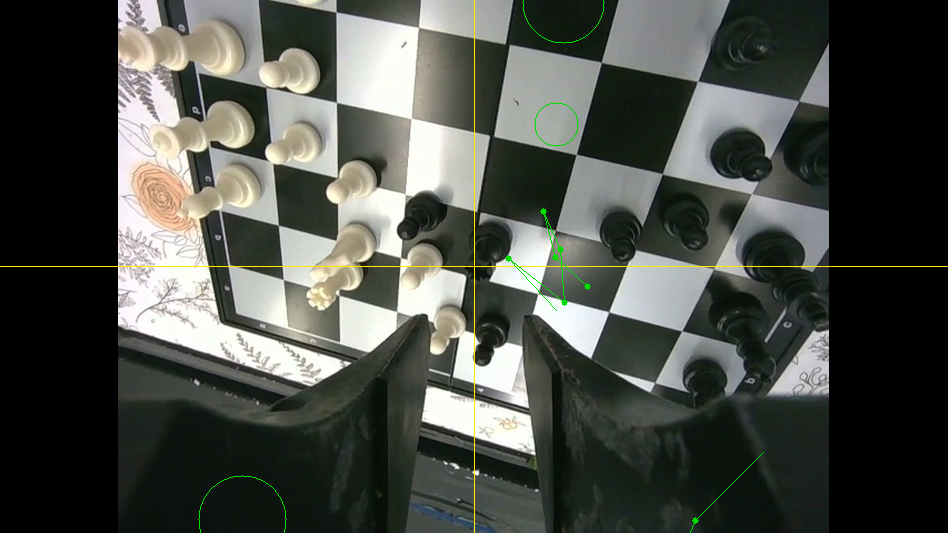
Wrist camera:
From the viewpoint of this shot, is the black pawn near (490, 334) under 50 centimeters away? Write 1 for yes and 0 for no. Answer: 1
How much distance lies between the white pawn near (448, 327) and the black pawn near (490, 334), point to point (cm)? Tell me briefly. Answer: roughly 2.0 centimeters
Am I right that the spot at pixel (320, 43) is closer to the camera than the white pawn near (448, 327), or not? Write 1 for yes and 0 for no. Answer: 1
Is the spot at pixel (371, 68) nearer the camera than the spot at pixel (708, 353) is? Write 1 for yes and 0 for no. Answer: 1
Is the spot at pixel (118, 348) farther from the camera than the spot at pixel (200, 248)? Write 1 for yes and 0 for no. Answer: 1
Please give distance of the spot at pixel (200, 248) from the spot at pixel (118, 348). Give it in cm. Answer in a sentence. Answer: I'd say 14.1 centimeters.
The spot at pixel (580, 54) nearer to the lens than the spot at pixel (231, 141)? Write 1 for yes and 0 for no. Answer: 1
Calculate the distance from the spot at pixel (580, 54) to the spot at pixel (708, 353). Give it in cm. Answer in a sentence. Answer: My estimate is 13.4 centimeters.
